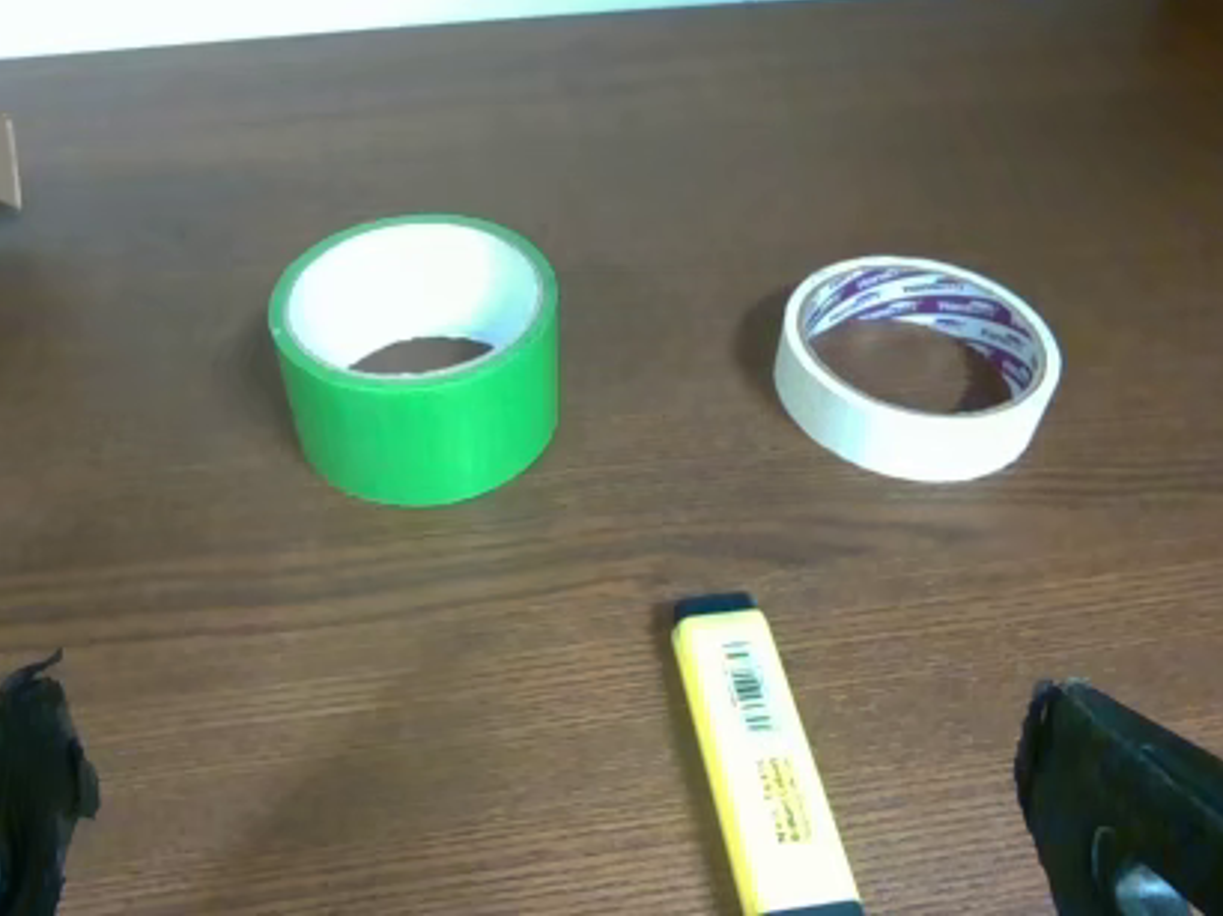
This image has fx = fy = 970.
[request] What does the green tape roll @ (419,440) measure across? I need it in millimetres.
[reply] 82 mm
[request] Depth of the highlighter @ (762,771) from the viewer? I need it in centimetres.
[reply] 22.6 cm
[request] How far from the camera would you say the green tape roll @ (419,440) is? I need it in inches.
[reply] 11.2 in
